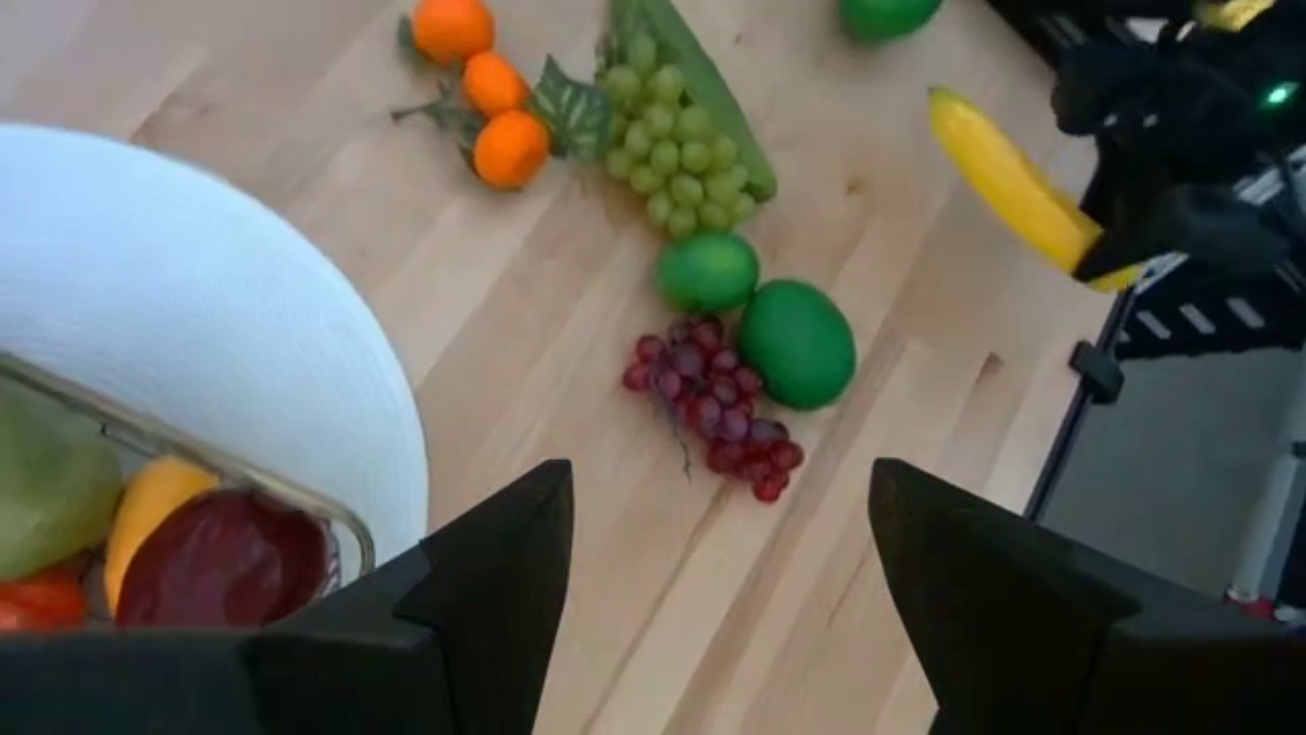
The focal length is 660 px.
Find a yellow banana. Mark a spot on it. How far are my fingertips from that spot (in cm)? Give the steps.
Where the fingertips would meet: at (719, 489), depth: about 11.0 cm
Yellow banana: at (1013, 174), depth: about 42.0 cm
Ahead = object depth - fingertip depth = 42.0 - 11.0 = 31.0 cm
Right of the fingertips: about 21.7 cm
Down from the fingertips: about -14.6 cm
Straight-line distance = sqrt(ahead^2 + right^2 + down^2) = sqrt(31.0^2 + 21.7^2 + (-14.6)^2) = 40.6 cm
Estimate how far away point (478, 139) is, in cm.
35.3
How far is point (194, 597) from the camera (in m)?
0.232
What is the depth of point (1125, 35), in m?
0.552
